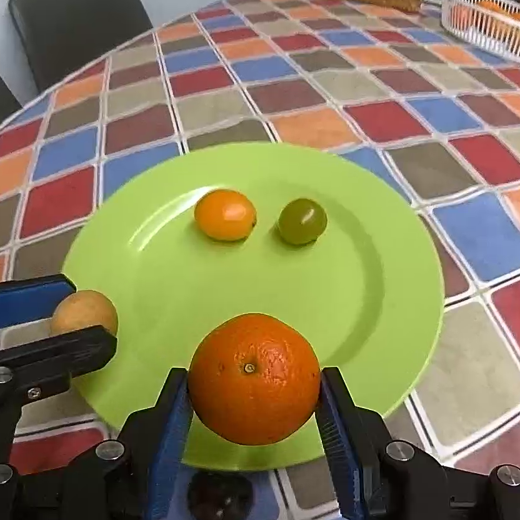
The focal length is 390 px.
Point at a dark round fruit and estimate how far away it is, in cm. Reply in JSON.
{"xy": [218, 499], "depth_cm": 13.5}
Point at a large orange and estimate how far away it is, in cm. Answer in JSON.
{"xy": [253, 372], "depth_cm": 10.2}
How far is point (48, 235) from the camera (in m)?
0.257
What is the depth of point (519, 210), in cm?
24.7
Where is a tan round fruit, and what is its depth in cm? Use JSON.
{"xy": [83, 310], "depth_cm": 13.9}
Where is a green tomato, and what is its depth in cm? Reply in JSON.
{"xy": [302, 225], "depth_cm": 21.4}
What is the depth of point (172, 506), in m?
0.150
